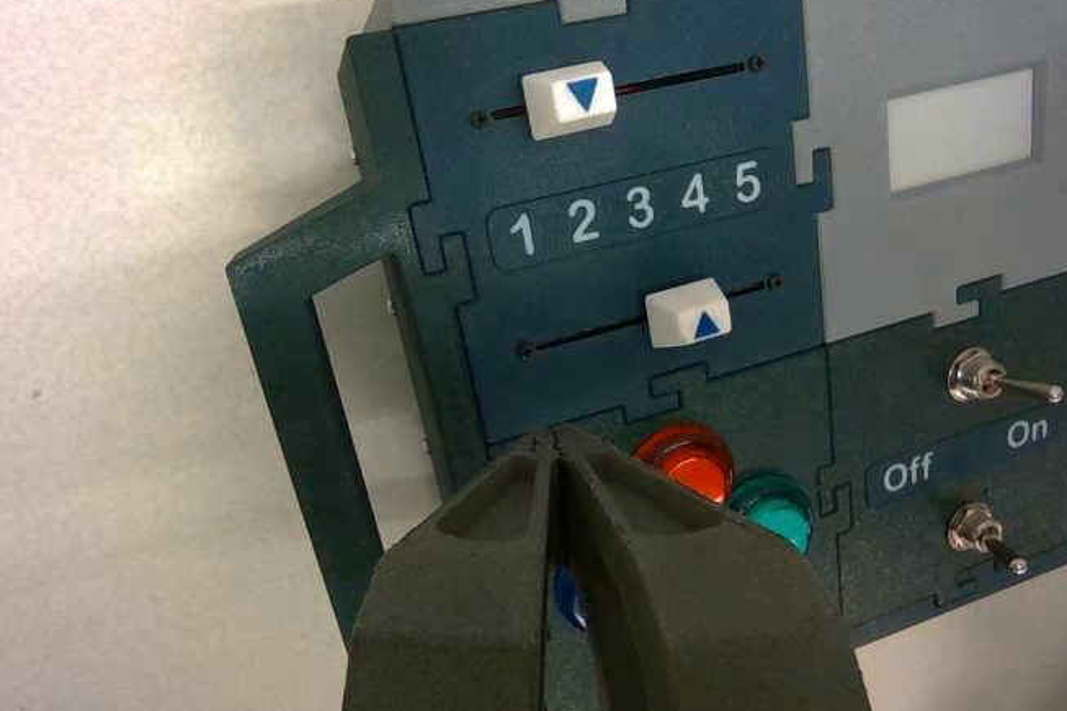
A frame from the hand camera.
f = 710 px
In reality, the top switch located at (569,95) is 1.4 cm wide.
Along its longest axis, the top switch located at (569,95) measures 2.0 cm.
